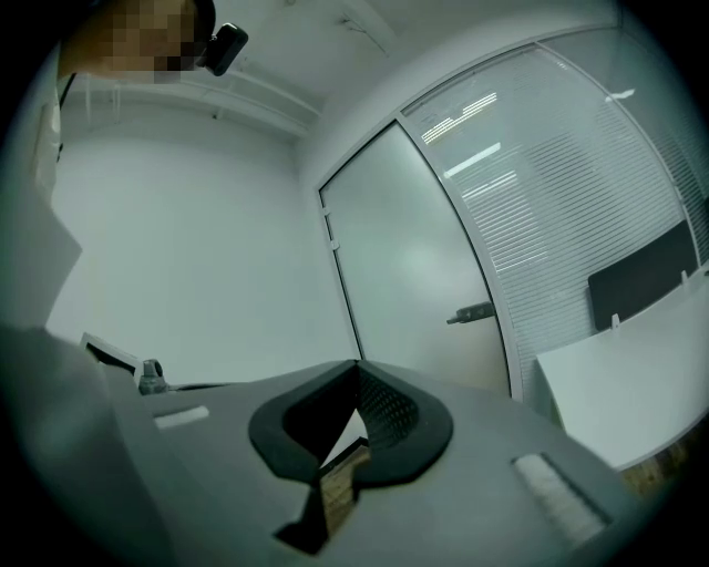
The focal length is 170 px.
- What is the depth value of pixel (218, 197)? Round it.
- Roughly 105 centimeters
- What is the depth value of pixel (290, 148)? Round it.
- Roughly 179 centimeters
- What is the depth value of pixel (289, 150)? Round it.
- Roughly 177 centimeters
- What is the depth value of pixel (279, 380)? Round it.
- Roughly 7 centimeters
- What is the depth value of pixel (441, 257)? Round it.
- Roughly 80 centimeters
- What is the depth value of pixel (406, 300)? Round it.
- Roughly 94 centimeters
